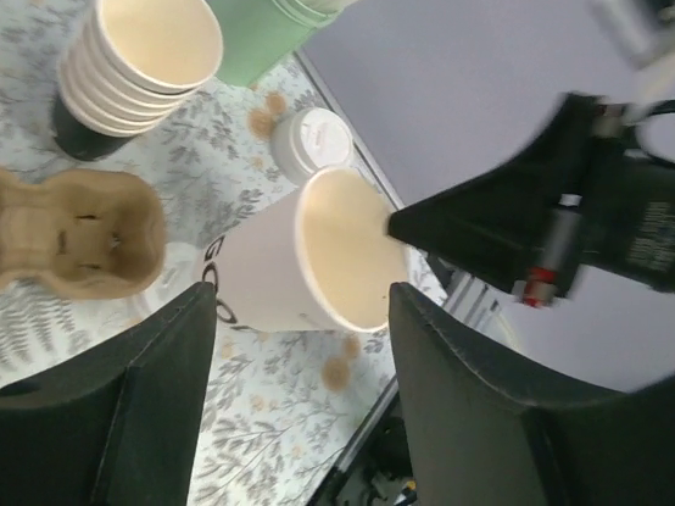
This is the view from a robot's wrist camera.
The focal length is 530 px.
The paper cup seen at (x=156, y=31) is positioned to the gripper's left.
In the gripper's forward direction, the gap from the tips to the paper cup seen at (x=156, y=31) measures 26.4 cm.
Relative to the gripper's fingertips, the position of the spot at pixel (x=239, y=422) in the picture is lower.
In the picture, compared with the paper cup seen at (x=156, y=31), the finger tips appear lower.
